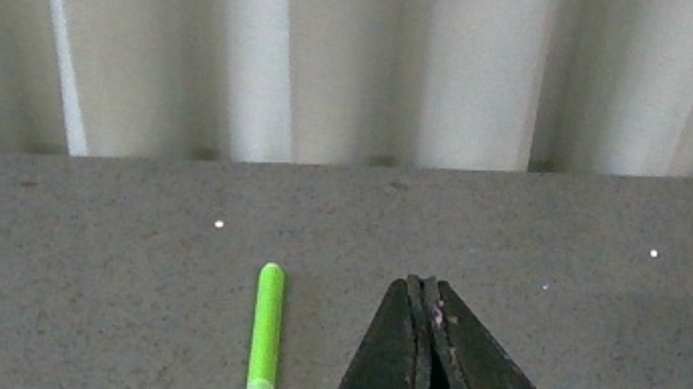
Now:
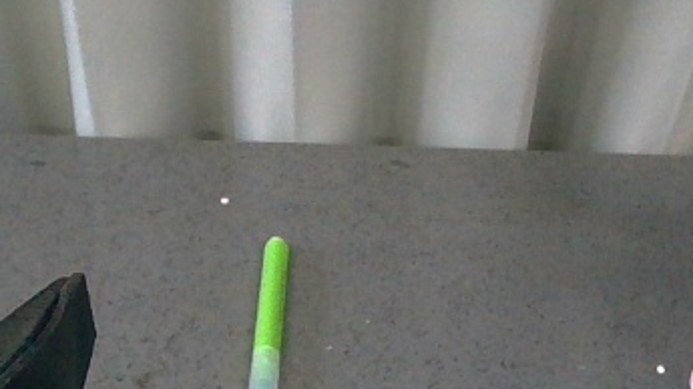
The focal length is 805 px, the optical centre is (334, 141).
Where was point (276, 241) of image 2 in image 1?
[271, 267]
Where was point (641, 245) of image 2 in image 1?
[645, 271]
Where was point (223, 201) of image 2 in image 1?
[218, 225]
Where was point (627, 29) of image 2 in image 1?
[630, 48]
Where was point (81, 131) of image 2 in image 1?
[73, 150]
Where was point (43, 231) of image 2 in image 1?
[33, 255]
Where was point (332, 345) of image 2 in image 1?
[328, 377]
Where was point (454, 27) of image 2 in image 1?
[454, 45]
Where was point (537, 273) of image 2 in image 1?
[538, 300]
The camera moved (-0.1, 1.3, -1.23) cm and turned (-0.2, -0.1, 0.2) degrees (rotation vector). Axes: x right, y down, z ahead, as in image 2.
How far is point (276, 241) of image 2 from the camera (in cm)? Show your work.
Match in image 1: (271, 267)
Lens distortion: small
Corrected for the turn = (271, 267) rotated by (0.2, 0.1, -0.2) degrees = (273, 264)
Disparity in y = 264 - 241 = 23 px
Pixels from centre = 264 - 141 = 123 px
Depth = (focal length * move down - pixels from centre * move ahead) / disparity = (805 * 1.3 - 123 * (-1.23)) / 23 = (1046.5 - (-151.29)) / 23 = 1197.79 / 23 = 52.1 cm
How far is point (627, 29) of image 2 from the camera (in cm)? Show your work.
Match in image 1: (630, 48)
Lens distortion: small
Corrected for the turn = (630, 48) rotated by (0.2, 0.1, -0.2) degrees = (631, 44)
Disparity in y = 44 - 29 = 15 px
Pixels from centre = 44 - 141 = -97 px
Depth = (focal length * move down - pixels from centre * move ahead) / disparity = (805 * 1.3 - (-97) * (-1.23)) / 15 = (1046.5 - 119.31) / 15 = 927.19 / 15 = 61.8 cm
